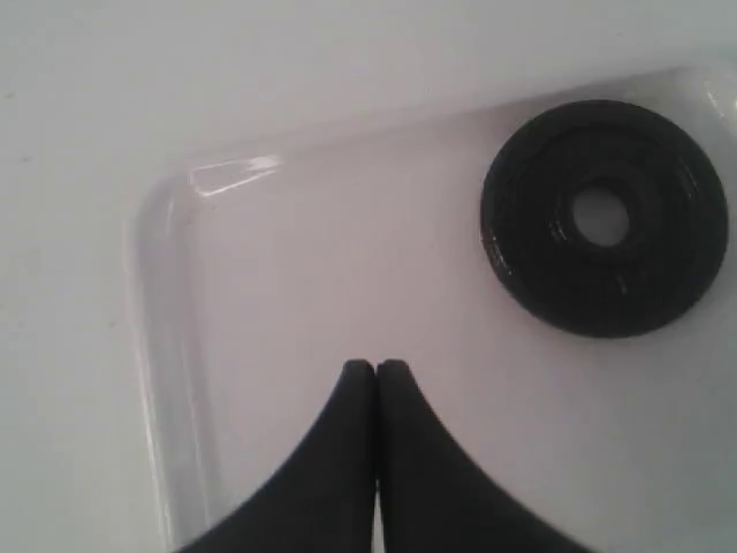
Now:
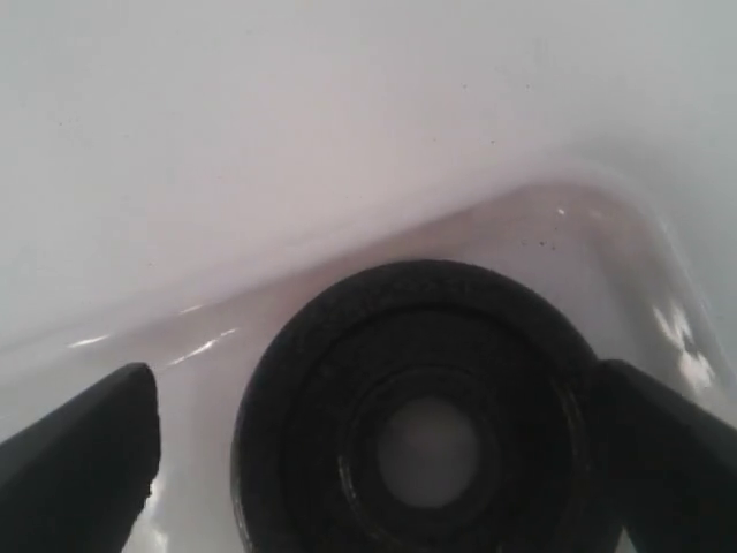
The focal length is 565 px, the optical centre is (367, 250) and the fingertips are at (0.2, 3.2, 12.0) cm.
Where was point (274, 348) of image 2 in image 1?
[515, 137]
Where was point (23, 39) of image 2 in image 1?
out of view
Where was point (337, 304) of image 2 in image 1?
[556, 118]
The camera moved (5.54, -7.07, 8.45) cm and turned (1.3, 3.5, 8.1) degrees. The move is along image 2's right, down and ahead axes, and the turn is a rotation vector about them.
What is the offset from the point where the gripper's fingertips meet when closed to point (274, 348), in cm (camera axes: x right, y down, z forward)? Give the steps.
Same point in image 1: (515, 137)
Lens distortion: small
Corrected for the turn = (515, 137) rotated by (-1.3, -3.5, -8.1) degrees = (462, 135)
Disparity in y = 135 - 348 = -213 px
Pixels from centre = 135 - 250 = -115 px
Depth = (focal length × move down - pixels from centre × move ahead) / disparity = (565 × (-7.07) - (-115) × 8.45) / (-213) = (-3994.55 - (-971.75)) / (-213) = -3022.8 / (-213) = 14.2 cm
Right of the camera = (x - centre x) × depth / focal length = (274 - 367) × 14.2 / 565 = -2.3 cm
Down from the camera = (y - centre y) × depth / focal length = (348 - 250) × 14.2 / 565 = 2.5 cm
Offset = (right, down, depth) - fingertips = (-2.3, 2.5, 14.2) - (0.2, 3.2, 12.0) = (-2.5, -0.7, 2.2) cm
Between the fingers? no
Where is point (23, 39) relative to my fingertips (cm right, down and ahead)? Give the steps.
Same point in image 1: out of view, so can't triangulate
Depth by eye ≈ 17.7 cm
Right of the camera ≈ -10.6 cm
Down from the camera ≈ -6.5 cm
Offset = (right, down, depth) - fingertips = (-10.6, -6.5, 17.7) - (0.2, 3.2, 12.0) = (-10.8, -9.7, 5.7) cm
Between the fingers? no
